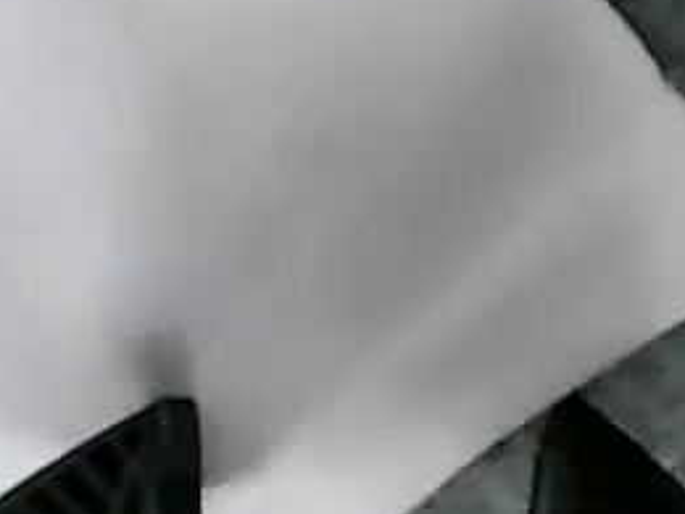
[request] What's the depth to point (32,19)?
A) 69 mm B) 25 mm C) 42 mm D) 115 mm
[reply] D
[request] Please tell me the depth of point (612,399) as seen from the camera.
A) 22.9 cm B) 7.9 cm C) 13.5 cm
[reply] C
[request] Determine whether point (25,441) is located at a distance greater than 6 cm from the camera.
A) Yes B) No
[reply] A
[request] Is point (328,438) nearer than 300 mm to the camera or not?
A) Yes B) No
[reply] A
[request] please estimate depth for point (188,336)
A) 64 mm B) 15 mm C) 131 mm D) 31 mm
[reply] C
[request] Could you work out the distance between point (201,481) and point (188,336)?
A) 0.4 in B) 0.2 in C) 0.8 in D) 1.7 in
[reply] C
